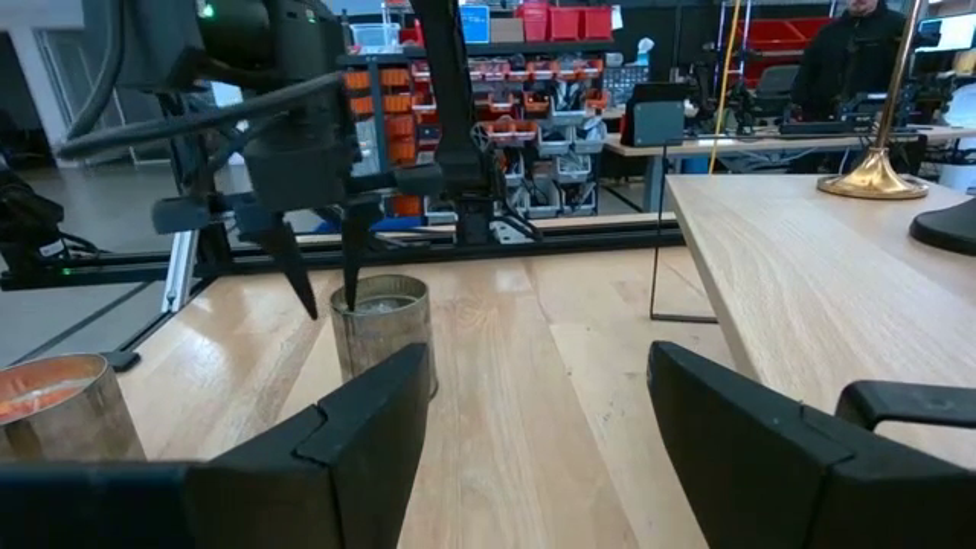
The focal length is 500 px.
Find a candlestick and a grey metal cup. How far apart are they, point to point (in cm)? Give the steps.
Candlestick: at (873, 182), depth ≈ 34.7 cm
Grey metal cup: at (385, 327), depth ≈ 34.9 cm
Gap in the image plane ≈ 36.1 cm
Depth gap = 34.9 - 34.7 = 0.2 cm
Straight-line distance = √(gap in the image plane² + depth gap²) = √(36.1² + 0.2²) = 36.1 cm
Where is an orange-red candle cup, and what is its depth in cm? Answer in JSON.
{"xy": [54, 403], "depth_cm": 26.0}
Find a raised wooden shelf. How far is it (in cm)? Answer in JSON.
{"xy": [793, 260], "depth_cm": 24.2}
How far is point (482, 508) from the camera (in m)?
0.295
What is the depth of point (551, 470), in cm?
32.1
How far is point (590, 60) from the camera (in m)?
2.076
